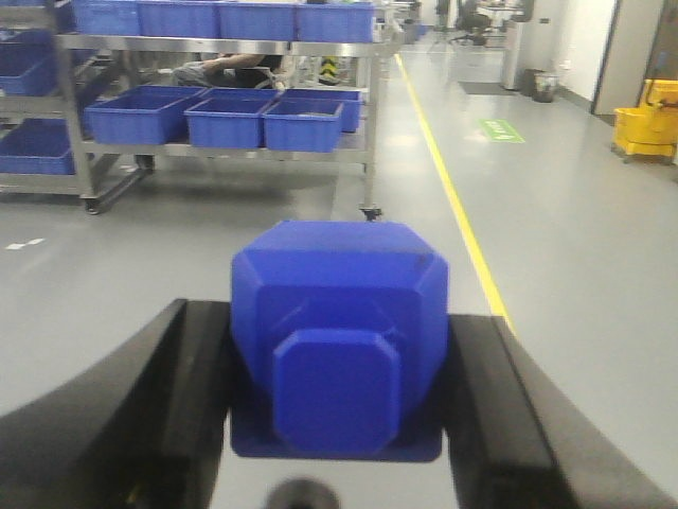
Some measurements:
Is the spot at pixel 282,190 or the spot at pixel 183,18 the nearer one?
The spot at pixel 183,18
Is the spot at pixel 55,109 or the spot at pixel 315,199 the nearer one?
The spot at pixel 55,109
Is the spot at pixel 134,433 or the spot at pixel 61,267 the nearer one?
The spot at pixel 134,433
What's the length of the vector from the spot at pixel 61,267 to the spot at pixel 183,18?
1.17 m
